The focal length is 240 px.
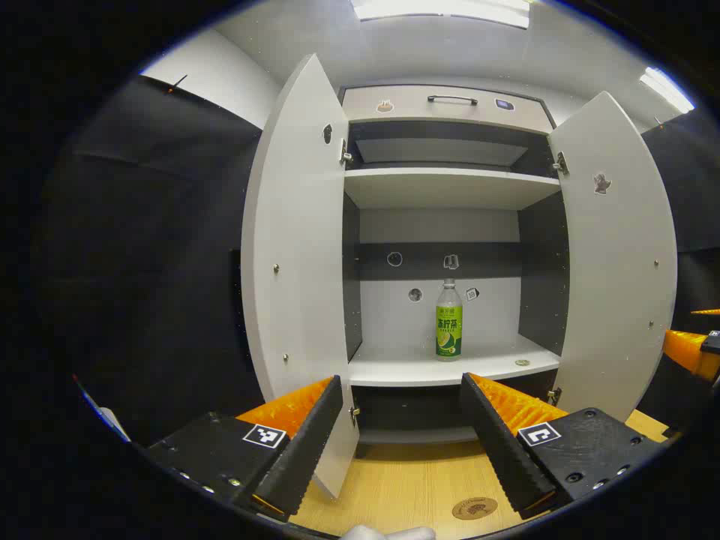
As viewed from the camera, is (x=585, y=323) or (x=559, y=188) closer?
(x=585, y=323)

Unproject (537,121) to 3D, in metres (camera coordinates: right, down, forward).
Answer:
(0.392, -0.416, 0.350)

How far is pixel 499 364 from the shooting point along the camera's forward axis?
17.78 inches

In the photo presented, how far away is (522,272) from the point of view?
2.059 ft

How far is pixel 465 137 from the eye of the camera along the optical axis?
47.2 centimetres

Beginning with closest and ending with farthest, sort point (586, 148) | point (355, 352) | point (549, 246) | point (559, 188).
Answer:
point (586, 148), point (559, 188), point (549, 246), point (355, 352)

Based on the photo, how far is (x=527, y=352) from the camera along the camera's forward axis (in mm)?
479

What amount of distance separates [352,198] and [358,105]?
271 mm

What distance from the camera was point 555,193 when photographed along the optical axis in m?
0.401

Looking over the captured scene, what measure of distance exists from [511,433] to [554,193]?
0.591 m

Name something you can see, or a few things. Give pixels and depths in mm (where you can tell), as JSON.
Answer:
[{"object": "small round disc", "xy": [522, 361], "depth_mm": 433}, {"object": "wooden tabletop", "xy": [403, 481]}]

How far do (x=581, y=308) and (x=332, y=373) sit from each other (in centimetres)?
48.7

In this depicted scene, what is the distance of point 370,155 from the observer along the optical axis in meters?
0.630

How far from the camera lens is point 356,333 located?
64.3 centimetres

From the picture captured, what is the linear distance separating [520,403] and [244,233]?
23.0 cm

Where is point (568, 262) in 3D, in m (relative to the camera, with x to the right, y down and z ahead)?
(0.435, -0.020, 0.371)

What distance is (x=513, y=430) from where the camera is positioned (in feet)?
0.215

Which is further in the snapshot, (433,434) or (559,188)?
(433,434)
